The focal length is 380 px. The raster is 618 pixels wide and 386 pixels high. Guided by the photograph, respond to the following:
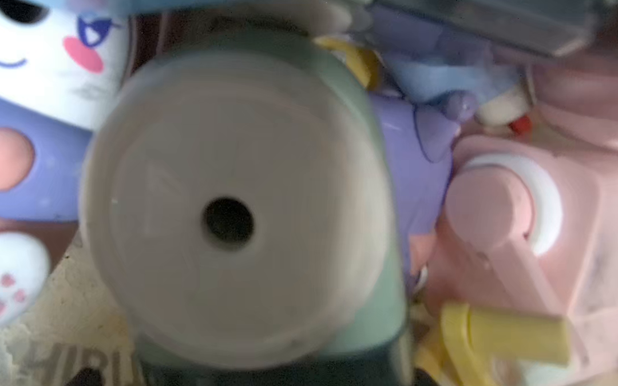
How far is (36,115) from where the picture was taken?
5.9 cm

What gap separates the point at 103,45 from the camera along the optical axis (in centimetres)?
6.2

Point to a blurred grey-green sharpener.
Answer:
(239, 209)

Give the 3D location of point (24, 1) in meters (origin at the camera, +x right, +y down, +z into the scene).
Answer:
(-0.047, -0.030, 0.056)

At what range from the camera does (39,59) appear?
0.189 feet

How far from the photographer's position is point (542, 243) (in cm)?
12.6

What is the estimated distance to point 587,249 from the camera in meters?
0.125

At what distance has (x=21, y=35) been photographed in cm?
5.6

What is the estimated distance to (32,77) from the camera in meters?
0.058

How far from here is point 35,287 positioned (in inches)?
2.59
